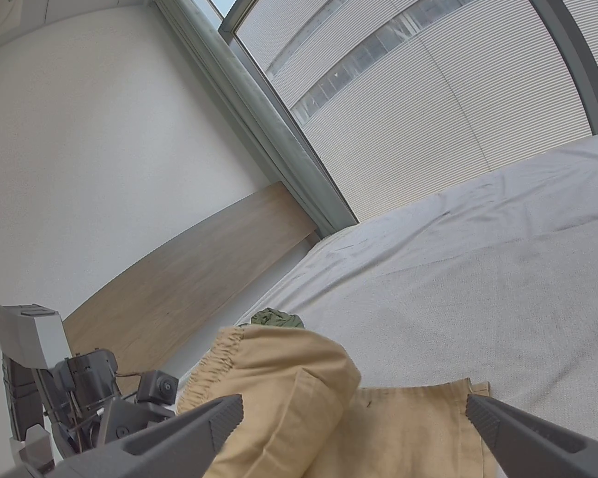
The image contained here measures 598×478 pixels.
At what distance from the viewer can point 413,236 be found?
2.129 feet

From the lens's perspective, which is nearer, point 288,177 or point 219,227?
point 219,227

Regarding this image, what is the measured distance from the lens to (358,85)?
1.150m

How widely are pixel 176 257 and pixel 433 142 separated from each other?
131.4 centimetres

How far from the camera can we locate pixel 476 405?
0.060m

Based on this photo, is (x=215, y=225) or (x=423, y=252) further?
(x=215, y=225)

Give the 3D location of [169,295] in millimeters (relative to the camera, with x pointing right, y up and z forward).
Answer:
(-570, -223, 988)

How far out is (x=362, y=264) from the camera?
709mm

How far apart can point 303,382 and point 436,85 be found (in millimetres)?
1262

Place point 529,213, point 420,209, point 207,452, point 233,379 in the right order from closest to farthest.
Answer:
point 207,452 → point 233,379 → point 529,213 → point 420,209

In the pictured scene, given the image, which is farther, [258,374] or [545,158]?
[545,158]

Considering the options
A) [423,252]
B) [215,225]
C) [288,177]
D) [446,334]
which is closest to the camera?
[446,334]

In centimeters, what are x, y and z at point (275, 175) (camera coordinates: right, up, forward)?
(-15.4, 40.2, 155.3)

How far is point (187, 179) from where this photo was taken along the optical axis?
4.231ft

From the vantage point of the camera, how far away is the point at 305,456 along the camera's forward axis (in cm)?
14.2

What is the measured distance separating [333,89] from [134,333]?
1504mm

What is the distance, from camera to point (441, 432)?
0.500 ft

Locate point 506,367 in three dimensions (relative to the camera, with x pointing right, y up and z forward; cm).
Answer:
(20.8, -12.8, 16.2)

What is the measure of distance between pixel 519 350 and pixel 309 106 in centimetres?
153.9

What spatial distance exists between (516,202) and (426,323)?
1.358 ft

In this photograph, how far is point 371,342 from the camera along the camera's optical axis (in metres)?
0.361

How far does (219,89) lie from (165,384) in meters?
1.703

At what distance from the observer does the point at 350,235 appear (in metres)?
1.196
